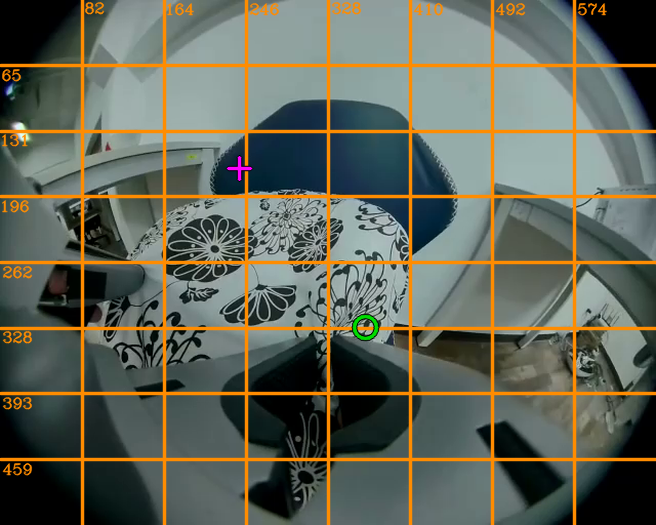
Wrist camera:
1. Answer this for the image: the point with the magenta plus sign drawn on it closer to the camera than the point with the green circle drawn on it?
Nope.
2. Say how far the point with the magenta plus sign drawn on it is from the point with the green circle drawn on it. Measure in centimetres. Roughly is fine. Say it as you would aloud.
Thirty-two centimetres.
